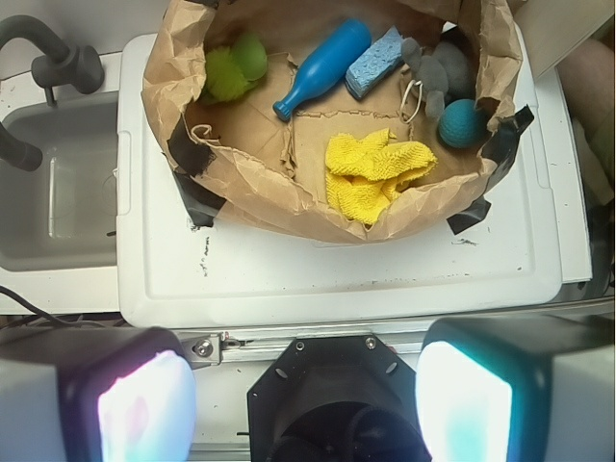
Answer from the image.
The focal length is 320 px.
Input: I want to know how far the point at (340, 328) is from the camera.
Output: 0.277 m
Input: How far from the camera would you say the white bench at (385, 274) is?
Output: 0.279 m
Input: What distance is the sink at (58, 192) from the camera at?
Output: 0.360 m
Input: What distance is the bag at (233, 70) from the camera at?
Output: 0.269 m
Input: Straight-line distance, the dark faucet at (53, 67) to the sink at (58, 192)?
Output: 0.144 m
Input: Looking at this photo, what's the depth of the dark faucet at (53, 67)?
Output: 0.281 m
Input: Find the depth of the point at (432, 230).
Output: 0.281 m
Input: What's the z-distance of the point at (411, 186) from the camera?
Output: 0.261 m
